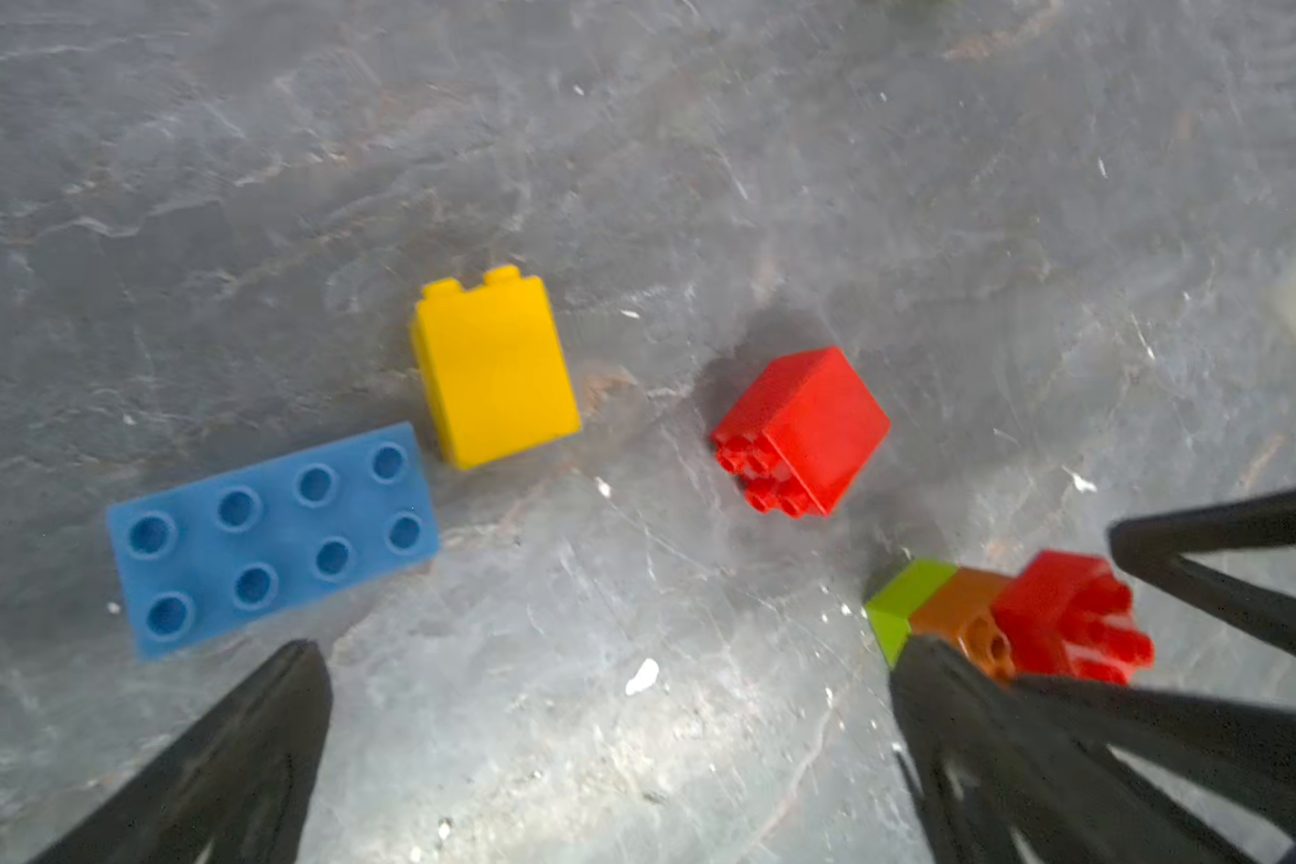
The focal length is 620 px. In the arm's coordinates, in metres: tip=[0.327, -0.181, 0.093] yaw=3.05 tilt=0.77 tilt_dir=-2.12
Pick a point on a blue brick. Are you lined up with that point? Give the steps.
Blue brick: pixel (256, 541)
Spot straight below the gripper: (487, 596)
Error right in the picture ≈ -0.057 m
Error up in the picture ≈ 0.018 m
Picture right, in the arm's axes = (cos(yaw), sin(yaw)) = (cos(3.05), sin(3.05)) = (-0.996, 0.091)
Picture up, in the arm's axes = (-sin(yaw), cos(yaw)) = (-0.091, -0.996)
Move = error right × picture right + error up × picture up = -0.057 × (-0.996, 0.091) + 0.018 × (-0.091, -0.996) = (0.055, -0.023) m
Target = tip + move = (0.327, -0.181) + (0.055, -0.023) = (0.382, -0.204) m
Distance to move = √(0.055² + (-0.023)²) = 0.060 m
Lined up (within 0.02 m)? 0.060 ≥ 0.02, so no
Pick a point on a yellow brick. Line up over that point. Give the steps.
Yellow brick: pixel (488, 350)
Spot straight below the gripper: (487, 596)
Error right in the picture ≈ -0.008 m
Error up in the picture ≈ 0.059 m
Picture right, in the arm's axes = (cos(yaw), sin(yaw)) = (cos(3.05), sin(3.05)) = (-0.996, 0.091)
Picture up, in the arm's axes = (-sin(yaw), cos(yaw)) = (-0.091, -0.996)
Move = error right × picture right + error up × picture up = -0.008 × (-0.996, 0.091) + 0.059 × (-0.091, -0.996) = (0.003, -0.059) m
Target = tip + move = (0.327, -0.181) + (0.003, -0.059) = (0.330, -0.240) m
Distance to move = √(0.003² + (-0.059)²) = 0.059 m
Already lined up (within 0.02 m)? 0.059 ≥ 0.02, so no
